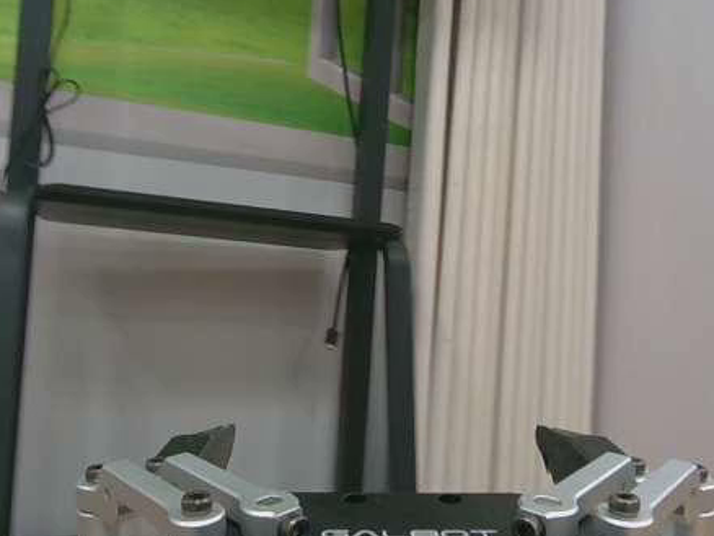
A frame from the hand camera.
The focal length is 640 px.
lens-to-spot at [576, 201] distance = 118.5 cm.
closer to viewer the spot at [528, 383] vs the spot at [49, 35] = The spot at [49, 35].
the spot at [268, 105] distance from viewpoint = 112.8 cm.
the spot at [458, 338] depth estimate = 108.7 cm.
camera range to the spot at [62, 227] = 100.6 cm.
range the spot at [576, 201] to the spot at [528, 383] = 34.8 cm.
